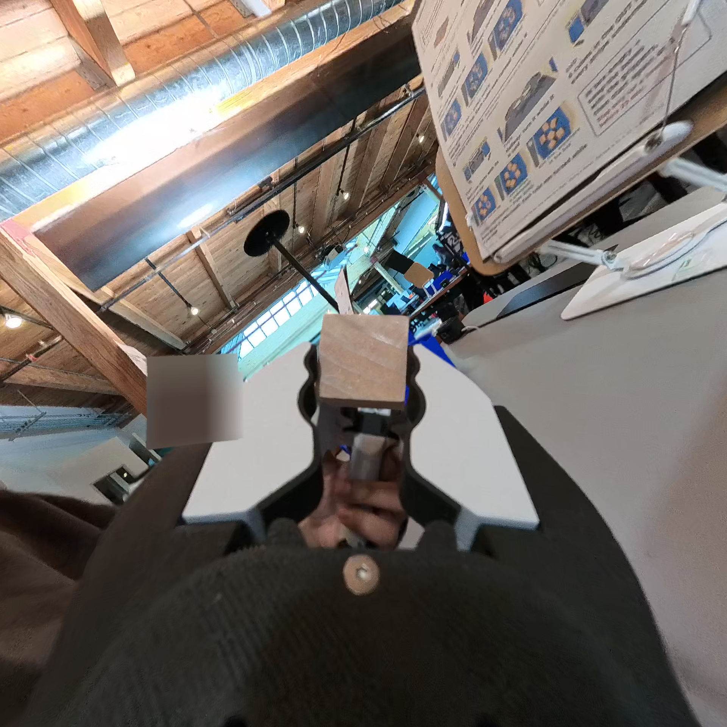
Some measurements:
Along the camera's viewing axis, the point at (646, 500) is 0.188 m out.
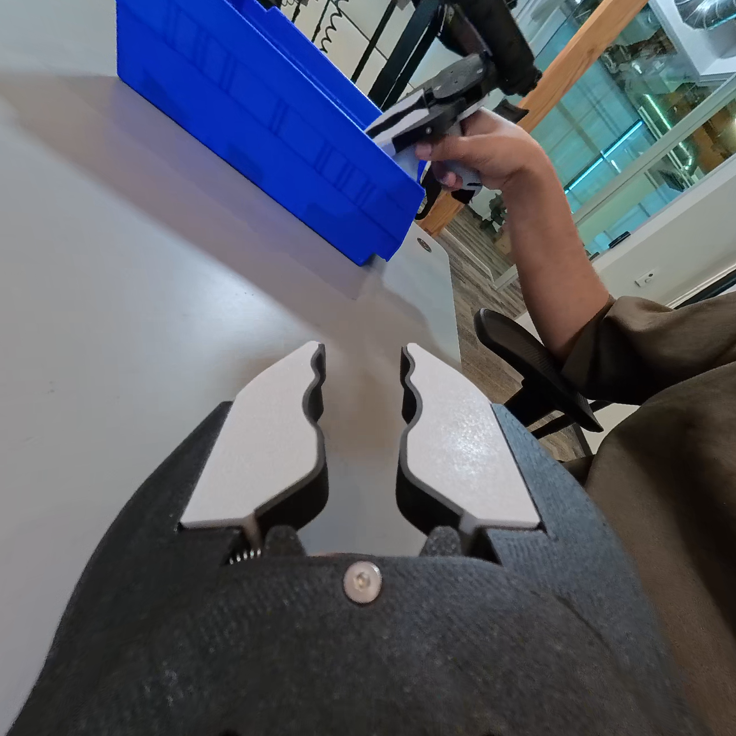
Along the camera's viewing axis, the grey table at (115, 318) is 0.154 m out.
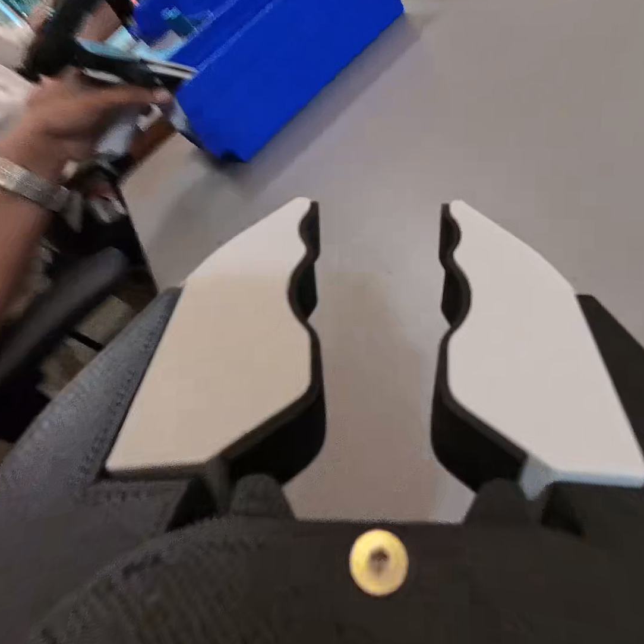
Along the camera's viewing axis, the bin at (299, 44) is 0.462 m out.
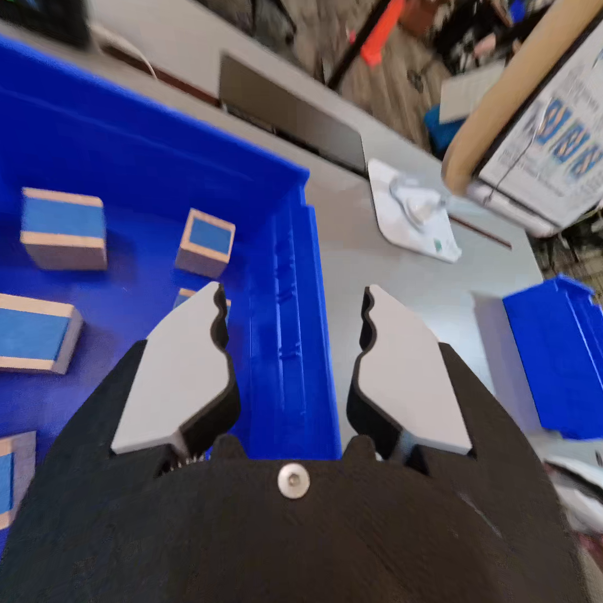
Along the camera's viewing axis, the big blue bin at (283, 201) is 0.234 m out.
